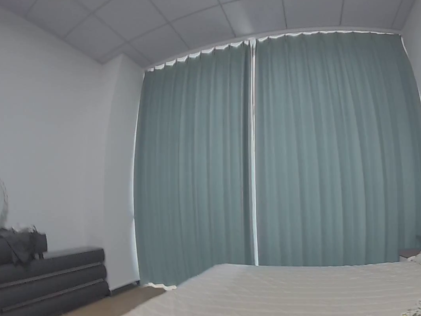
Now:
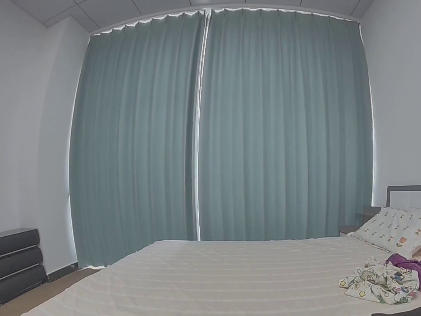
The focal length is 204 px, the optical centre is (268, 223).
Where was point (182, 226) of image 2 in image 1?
[240, 250]
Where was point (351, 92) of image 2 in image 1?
[403, 107]
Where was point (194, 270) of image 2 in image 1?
[254, 298]
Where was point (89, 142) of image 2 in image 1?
[152, 170]
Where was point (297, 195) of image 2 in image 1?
[355, 219]
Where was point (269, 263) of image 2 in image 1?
[329, 292]
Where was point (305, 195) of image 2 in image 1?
[362, 218]
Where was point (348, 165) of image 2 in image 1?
[406, 184]
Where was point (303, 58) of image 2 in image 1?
[351, 79]
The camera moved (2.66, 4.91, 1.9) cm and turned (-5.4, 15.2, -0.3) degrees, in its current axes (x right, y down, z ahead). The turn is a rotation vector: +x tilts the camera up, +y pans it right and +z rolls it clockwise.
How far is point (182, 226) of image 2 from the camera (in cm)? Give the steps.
Same point in image 1: (240, 250)
Lens distortion: small
With the camera's turn undone = (240, 250) rotated by (5.4, -15.2, 0.3) degrees = (182, 232)
Parallax in y = 232 - 226 = 6 px, too small to triangulate
Estimated depth ≈ 189.1 cm
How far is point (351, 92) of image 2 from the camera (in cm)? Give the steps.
Same point in image 1: (403, 107)
Lens distortion: too large to triangulate
Estimated depth ≈ 184.0 cm
